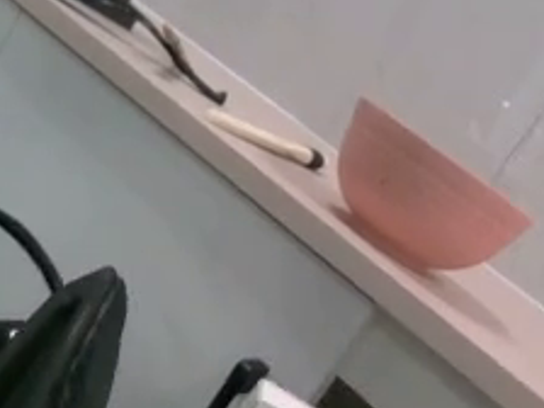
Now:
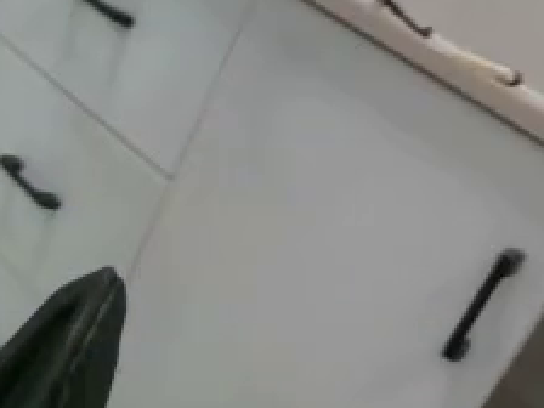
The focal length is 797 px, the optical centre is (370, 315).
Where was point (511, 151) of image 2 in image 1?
[263, 243]
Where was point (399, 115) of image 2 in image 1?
[147, 186]
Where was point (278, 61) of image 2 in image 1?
[25, 108]
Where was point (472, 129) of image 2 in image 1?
[223, 212]
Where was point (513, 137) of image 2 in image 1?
[267, 226]
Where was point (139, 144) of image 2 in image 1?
out of view
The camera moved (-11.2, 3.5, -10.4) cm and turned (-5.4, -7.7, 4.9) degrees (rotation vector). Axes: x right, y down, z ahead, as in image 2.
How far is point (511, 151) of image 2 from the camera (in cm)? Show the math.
Same point in image 1: (263, 243)
Lens distortion: small
With the camera's turn undone = (263, 243) rotated by (5.4, 7.7, -4.9) degrees = (361, 172)
Disparity in x = 361 − 511 = -150 px
Pixels from centre = 361 − 370 = -9 px
Depth = (focal length × move right − pixels from centre × move ahead) ÷ disparity = (797 × (-11.2) − (-9) × (-10.4)) ÷ (-150) = (-8926.4 − 93.6) ÷ (-150) = -9020 ÷ (-150) = 60.1 cm
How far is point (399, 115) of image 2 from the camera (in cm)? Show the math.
Same point in image 1: (147, 186)
Lens distortion: small
With the camera's turn undone = (147, 186) rotated by (5.4, 7.7, -4.9) degrees = (243, 127)
Disparity in x = 243 − 399 = -156 px
Pixels from centre = 243 − 370 = -127 px
Depth = (focal length × move right − pixels from centre × move ahead) ÷ disparity = (797 × (-11.2) − (-127) × (-10.4)) ÷ (-156) = (-8926.4 − 1320.8) ÷ (-156) = -10247.2 ÷ (-156) = 65.7 cm
